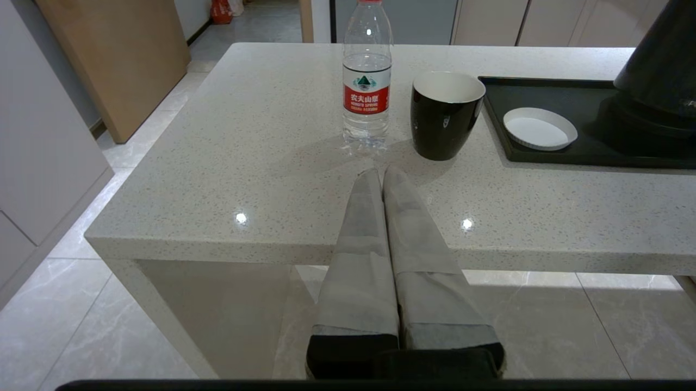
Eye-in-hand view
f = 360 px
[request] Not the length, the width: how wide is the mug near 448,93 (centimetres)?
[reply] It's about 8.1 cm across.
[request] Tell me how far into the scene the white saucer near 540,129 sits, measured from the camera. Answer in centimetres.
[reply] About 53.7 cm from the camera.
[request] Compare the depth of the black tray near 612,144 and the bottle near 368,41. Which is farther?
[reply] Farther: the black tray
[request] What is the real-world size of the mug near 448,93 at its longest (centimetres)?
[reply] Approximately 12.1 cm.
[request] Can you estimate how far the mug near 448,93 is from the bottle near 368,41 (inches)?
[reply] Straight line: 5.4 in.
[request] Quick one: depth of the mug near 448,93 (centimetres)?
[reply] It's about 48.2 cm away.
